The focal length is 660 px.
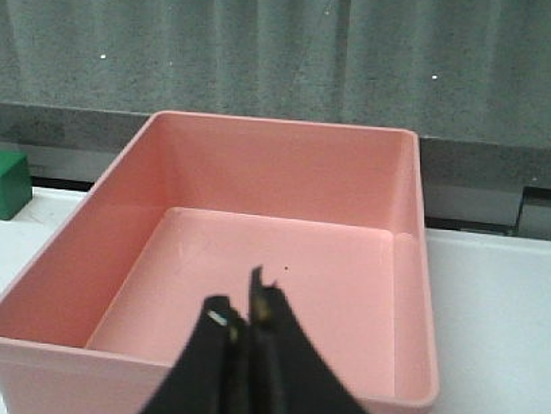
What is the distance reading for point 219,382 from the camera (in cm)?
8.5

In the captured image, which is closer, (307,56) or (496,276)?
(496,276)

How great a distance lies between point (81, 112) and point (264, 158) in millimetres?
185

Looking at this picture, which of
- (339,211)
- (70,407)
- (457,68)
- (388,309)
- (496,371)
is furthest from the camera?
(457,68)

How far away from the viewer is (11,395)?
0.36m

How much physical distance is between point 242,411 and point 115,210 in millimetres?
433

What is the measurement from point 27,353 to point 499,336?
34.0 cm

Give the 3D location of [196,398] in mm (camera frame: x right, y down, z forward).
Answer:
(-10, 23, 82)

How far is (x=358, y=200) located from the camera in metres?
0.61

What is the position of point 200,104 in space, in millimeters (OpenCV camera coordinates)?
(-74, -100, 647)

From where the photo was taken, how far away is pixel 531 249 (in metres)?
0.62

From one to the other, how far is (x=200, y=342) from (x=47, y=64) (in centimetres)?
71.5

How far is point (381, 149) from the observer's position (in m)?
0.58

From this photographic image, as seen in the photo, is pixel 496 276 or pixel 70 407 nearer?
pixel 70 407

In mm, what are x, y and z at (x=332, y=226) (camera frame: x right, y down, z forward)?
(53, 18, 629)

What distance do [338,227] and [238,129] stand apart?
13.2cm

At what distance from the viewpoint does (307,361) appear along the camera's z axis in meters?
0.09

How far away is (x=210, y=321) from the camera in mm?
102

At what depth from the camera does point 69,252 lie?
441 millimetres

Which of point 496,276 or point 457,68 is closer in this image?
point 496,276

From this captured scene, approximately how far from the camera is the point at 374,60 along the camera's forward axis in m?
0.79

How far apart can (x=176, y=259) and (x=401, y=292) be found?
0.632ft

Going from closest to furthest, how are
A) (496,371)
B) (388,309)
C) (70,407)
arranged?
(70,407) < (496,371) < (388,309)
